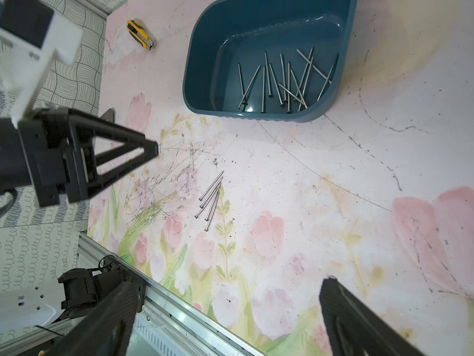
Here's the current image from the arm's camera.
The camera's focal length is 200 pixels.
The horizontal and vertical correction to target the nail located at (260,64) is 5.3 cm right and 9.3 cm up.
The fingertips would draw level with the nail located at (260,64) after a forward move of 31.5 cm.
